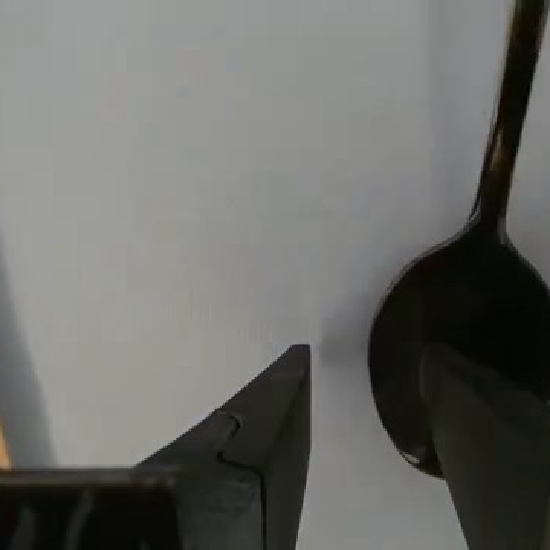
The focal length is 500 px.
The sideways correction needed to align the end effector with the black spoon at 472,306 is 2.0 centimeters right.
